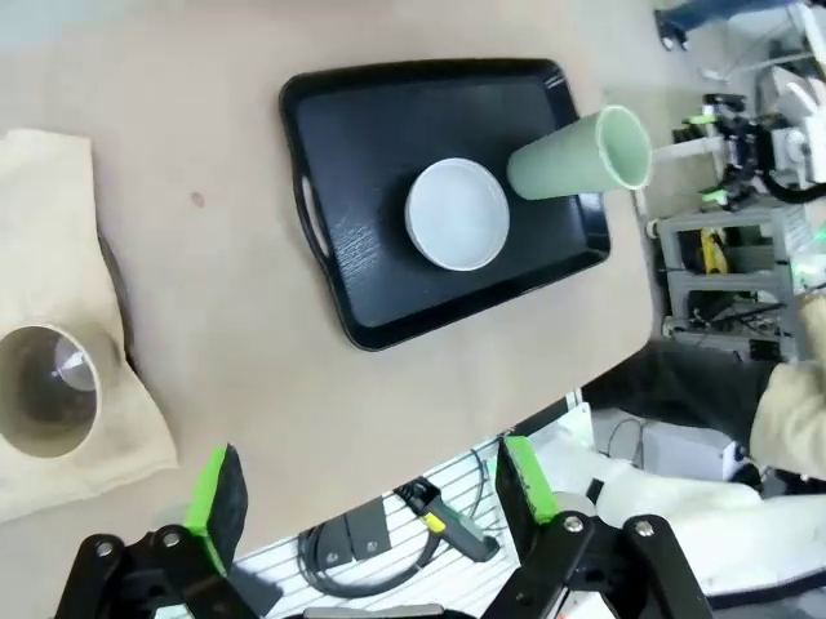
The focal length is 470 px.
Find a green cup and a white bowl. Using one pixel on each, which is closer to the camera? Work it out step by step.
Green cup: at (574, 155), depth ≈ 42.1 cm
White bowl: at (454, 213), depth ≈ 46.4 cm
Compare the depths: 42.1 < 46.4
Answer: green cup
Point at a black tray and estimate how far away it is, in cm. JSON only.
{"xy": [376, 143], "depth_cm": 47.2}
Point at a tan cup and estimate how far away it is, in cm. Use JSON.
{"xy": [45, 391], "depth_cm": 30.5}
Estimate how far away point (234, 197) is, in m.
0.418
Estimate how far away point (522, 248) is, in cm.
55.7
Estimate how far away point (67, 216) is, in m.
0.333
